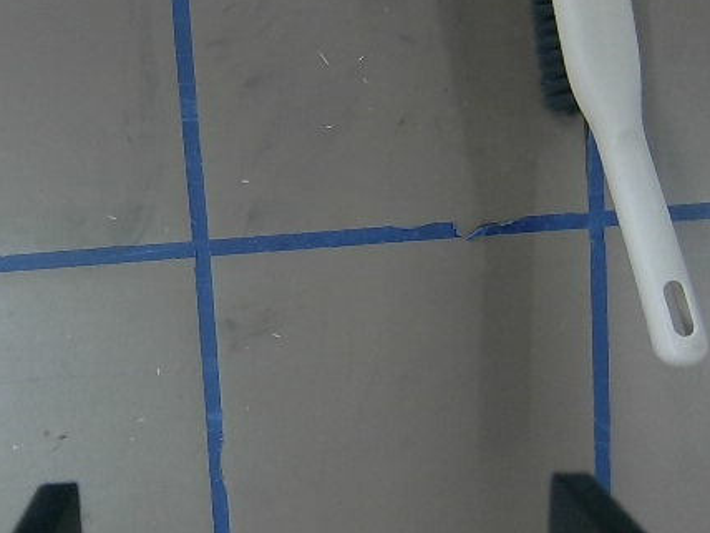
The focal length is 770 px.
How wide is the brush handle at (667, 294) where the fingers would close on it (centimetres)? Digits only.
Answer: 2.3
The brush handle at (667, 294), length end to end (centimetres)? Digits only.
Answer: 12.0
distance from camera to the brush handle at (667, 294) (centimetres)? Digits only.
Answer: 38.6
